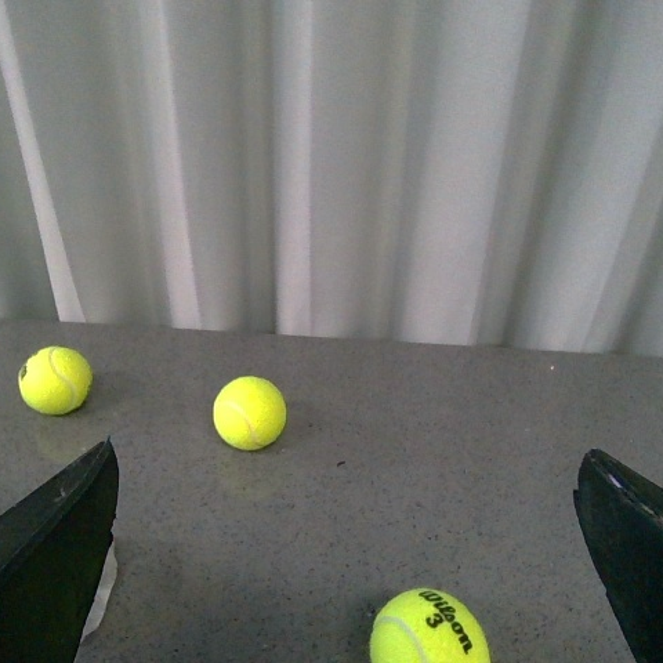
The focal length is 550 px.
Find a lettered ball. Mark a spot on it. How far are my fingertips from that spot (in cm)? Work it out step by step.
Where the fingertips would meet: pixel (336, 461), depth ~ 10.0 cm
Lettered ball: pixel (428, 629), depth ~ 30.3 cm
Forward = object depth - fingertip depth = 30.3 - 10.0 = 20.3 cm
Right of the fingertips ~ 6.7 cm
Down from the fingertips ~ 13.9 cm
Total distance = sqrt(forward**2 + right**2 + down**2) = sqrt(20.3**2 + 6.7**2 + 13.9**2) = 25.5 cm
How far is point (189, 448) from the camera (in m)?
0.524
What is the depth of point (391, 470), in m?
0.499
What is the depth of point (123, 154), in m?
0.651
